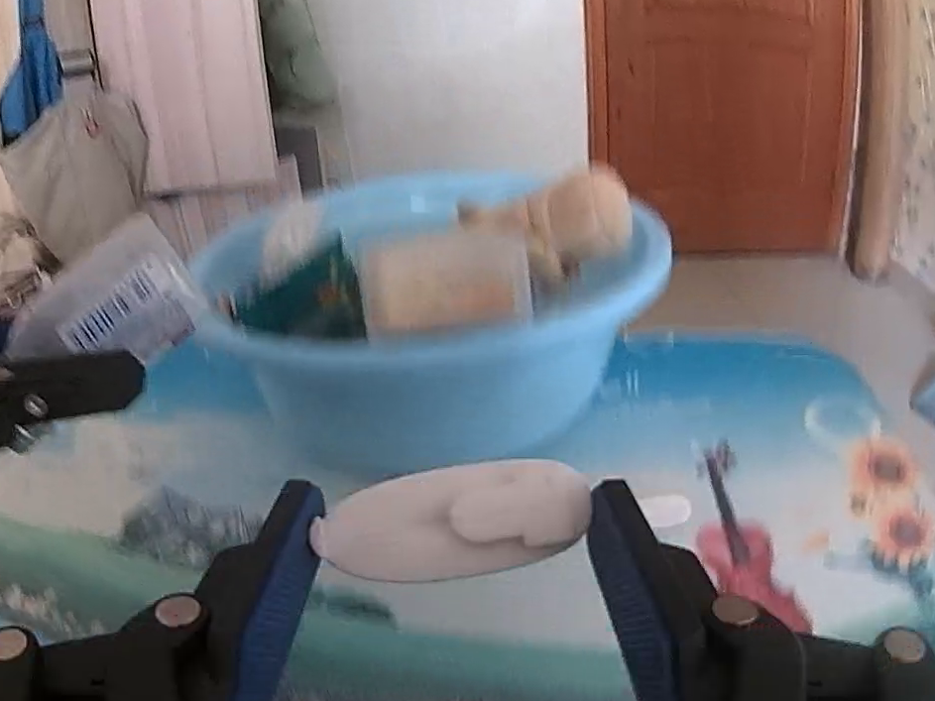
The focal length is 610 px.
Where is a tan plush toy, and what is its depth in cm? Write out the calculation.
Location: (575, 220)
Endpoints: (539, 191), (565, 280)
Span in pixels = √((565 - 539)² + (280 - 191)²) = 93 px
Physical span ≈ 4.2 cm
Distance from the camera = focal length × physical span / span in pixels = 610 × 4.2 / 93 = 27.5 cm
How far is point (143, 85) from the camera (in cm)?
88.0
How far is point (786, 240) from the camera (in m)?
1.72
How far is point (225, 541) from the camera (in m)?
0.25
